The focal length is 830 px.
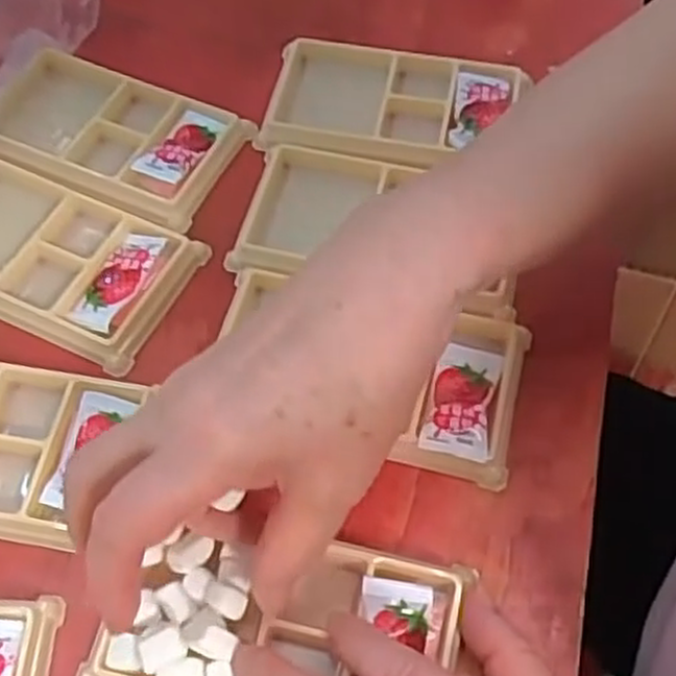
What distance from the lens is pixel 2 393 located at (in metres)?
0.36

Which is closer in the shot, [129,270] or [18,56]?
[129,270]

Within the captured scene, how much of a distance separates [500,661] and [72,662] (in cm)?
15.9

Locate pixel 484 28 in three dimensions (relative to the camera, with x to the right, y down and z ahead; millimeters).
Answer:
(86, -182, 500)

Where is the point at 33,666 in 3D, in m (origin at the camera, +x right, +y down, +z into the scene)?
(-0.114, 0.123, 0.303)

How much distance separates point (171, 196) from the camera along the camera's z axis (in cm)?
41.5

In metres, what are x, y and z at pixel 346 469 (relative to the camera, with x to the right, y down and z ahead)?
(0.003, 0.041, 0.257)

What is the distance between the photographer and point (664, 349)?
3.098ft

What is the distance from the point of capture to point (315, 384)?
247 mm

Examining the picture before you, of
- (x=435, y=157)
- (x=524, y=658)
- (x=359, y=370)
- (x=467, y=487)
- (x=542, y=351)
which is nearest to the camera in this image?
(x=359, y=370)

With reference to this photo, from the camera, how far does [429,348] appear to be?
0.26 meters

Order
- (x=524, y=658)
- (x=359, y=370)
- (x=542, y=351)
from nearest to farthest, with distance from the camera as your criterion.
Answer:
(x=359, y=370)
(x=524, y=658)
(x=542, y=351)

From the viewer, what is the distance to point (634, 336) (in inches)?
37.02

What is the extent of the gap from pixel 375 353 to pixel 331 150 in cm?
21.1

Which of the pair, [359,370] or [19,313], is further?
[19,313]

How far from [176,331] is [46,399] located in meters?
0.07

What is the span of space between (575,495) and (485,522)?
0.04 m

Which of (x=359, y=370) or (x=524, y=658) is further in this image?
(x=524, y=658)

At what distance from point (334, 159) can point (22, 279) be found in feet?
0.55

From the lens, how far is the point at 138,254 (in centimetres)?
39.3

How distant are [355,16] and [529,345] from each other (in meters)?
0.24

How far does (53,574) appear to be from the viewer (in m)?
0.33

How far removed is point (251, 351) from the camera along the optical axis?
256 mm
